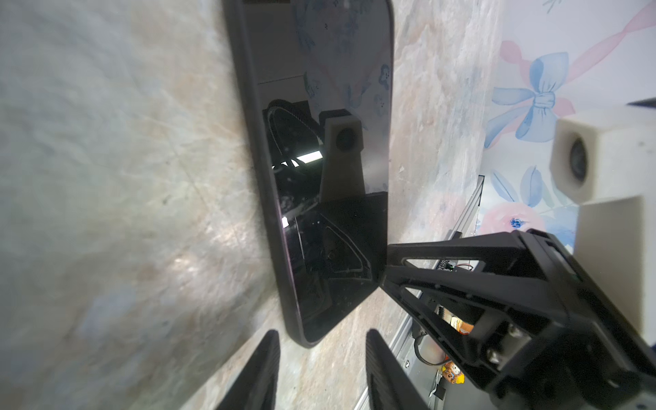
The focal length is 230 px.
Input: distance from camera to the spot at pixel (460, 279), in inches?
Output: 4.8 inches
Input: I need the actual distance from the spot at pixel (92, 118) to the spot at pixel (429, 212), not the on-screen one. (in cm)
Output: 28.0 centimetres
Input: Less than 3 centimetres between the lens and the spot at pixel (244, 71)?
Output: nope
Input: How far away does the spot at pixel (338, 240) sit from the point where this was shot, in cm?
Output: 11.5 centimetres
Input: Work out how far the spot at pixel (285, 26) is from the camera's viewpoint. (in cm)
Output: 7.4 centimetres
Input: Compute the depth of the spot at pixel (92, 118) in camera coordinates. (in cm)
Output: 5.1 centimetres
